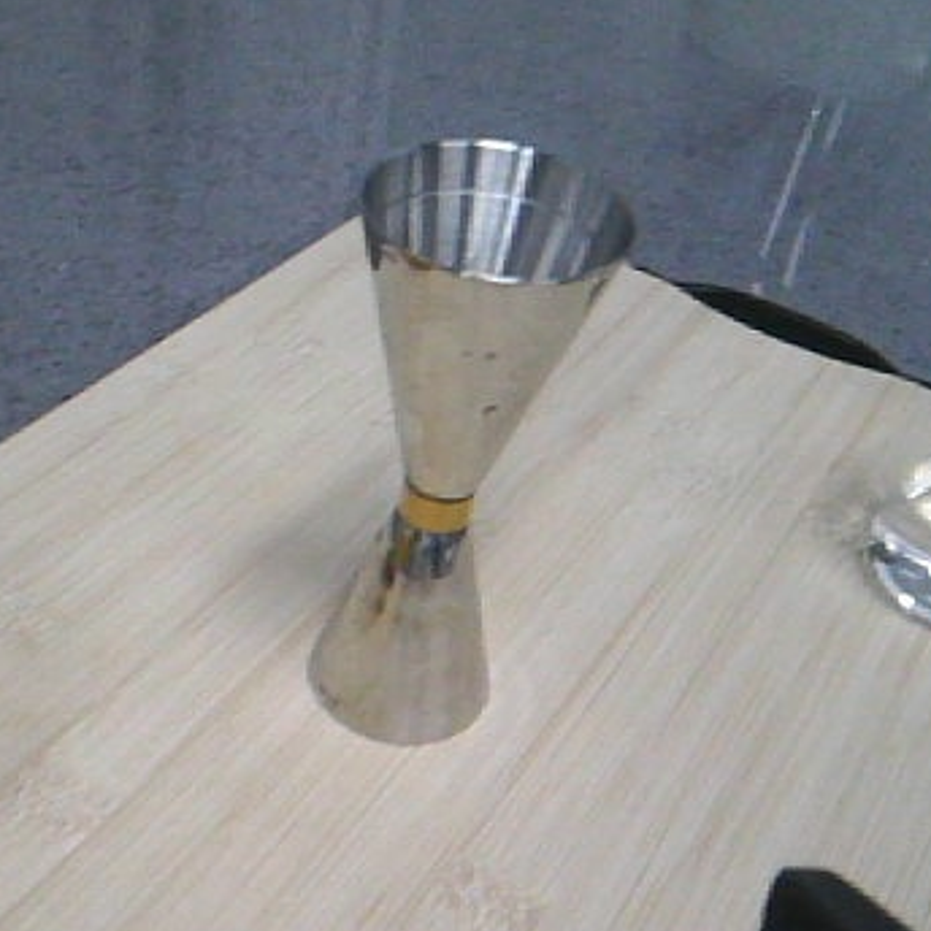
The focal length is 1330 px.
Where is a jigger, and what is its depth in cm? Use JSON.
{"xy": [493, 242], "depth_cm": 24.1}
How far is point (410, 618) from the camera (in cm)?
27.2
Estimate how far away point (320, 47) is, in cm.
59.5
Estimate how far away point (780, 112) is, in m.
0.598
